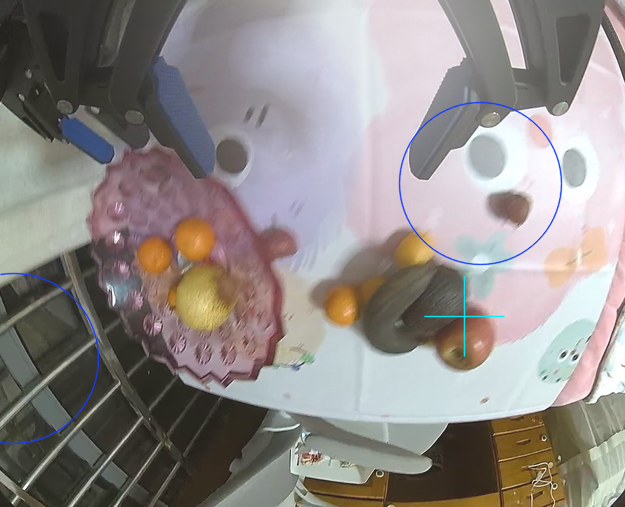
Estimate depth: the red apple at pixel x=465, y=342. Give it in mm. 215
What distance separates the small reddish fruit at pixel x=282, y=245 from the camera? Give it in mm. 253
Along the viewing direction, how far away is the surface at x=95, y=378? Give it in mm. 365
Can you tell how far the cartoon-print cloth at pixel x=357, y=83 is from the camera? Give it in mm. 206
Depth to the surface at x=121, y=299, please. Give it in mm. 307
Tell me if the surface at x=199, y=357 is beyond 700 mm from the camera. No.
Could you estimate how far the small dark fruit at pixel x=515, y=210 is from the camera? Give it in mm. 190
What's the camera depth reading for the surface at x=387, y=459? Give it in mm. 360
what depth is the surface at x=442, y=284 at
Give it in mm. 204
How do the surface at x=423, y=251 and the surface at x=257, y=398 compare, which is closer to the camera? surface at x=423, y=251
